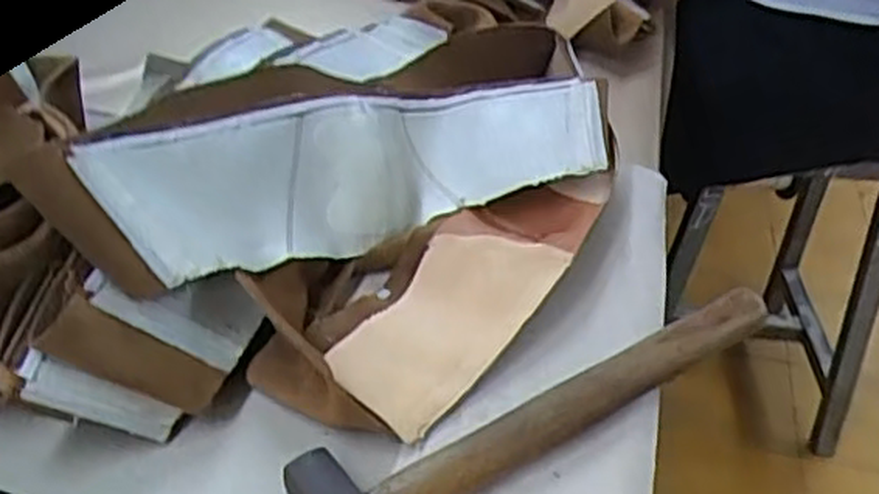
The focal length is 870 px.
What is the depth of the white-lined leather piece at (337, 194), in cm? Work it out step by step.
Endpoints: (105, 214), (603, 128)
Physical size ≈ 26.4 cm
Size in the image = sqrt((603 - 105)^2 + (214 - 128)^2) = 505 px
Distance from the camera = focal length * physical size / size in the image = 870 * 26.4 / 505 = 45.5 cm
